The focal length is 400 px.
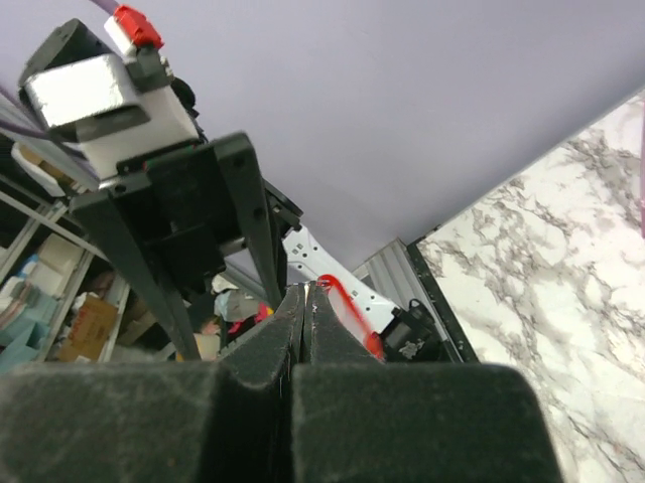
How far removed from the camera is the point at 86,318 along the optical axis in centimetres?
210.3

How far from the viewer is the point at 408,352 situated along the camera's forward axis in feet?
1.894

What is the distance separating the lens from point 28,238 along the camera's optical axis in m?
2.189

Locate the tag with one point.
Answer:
[349, 308]

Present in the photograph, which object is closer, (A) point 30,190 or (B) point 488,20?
(B) point 488,20

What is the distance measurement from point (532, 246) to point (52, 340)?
213.7cm

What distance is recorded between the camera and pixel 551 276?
61.9 cm

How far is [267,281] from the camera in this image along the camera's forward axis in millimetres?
239

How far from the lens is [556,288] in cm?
60.3

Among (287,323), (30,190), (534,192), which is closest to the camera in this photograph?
(287,323)

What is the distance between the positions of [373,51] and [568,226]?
42.8cm

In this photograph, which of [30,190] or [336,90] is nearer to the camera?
[336,90]

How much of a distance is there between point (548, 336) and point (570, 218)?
0.210 meters

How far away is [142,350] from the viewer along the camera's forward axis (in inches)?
107.93

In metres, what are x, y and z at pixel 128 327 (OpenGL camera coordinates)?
(-1.310, -0.558, -2.617)

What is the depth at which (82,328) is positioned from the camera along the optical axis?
2.052 m

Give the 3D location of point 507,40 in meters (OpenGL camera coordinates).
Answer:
(0.304, 0.340, -0.654)

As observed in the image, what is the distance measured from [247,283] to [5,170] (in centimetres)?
216.3
